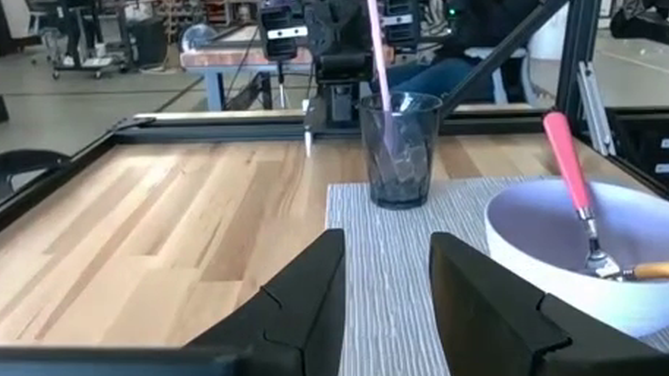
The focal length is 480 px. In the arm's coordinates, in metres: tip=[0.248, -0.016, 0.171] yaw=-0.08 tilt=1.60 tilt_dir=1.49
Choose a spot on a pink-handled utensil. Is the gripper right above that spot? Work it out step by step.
Pink-handled utensil: pixel (568, 177)
Spot straight below the gripper: below the image
Gap right in the image ≈ 0.165 m
Gap up in the image ≈ 0.273 m
Image right, in the arm's axes = (cos(yaw), sin(yaw)) = (cos(-0.08), sin(-0.08)) = (0.997, -0.080)
Image up, in the arm's axes = (-sin(yaw), cos(yaw)) = (0.080, 0.997)
Move = gap right × image right + gap up × image up = 0.165 × (0.997, -0.080) + 0.273 × (0.080, 0.997) = (0.186, 0.259) m
Target = tip + move = (0.248, -0.016) + (0.186, 0.259) = (0.434, 0.243) m
Distance to move = √(0.186² + 0.259²) = 0.319 m
Lined up (within 0.02 m)? 0.319 ≥ 0.02, so no
